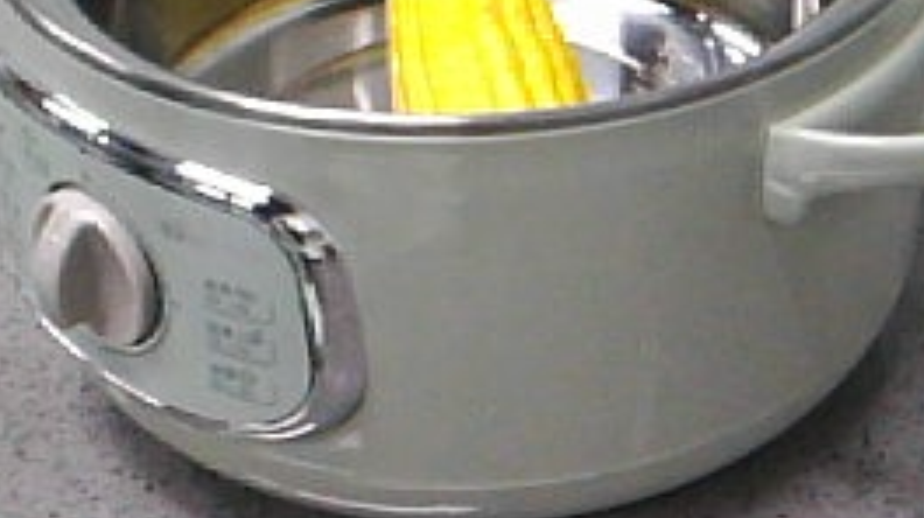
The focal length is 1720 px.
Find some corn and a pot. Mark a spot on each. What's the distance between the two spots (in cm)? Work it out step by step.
Corn: at (481, 47), depth ≈ 43.8 cm
Pot: at (372, 309), depth ≈ 36.6 cm
Offset across the image ≈ 6.8 cm
Depth offset = 43.8 - 36.6 = 7.2 cm
Straight-line distance = √(offset across the image² + depth offset²) = √(6.8² + 7.2²) = 9.9 cm
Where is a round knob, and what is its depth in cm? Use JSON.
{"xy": [92, 274], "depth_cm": 39.1}
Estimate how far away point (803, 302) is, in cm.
40.0
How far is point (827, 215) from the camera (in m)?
0.387
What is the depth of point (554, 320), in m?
0.371
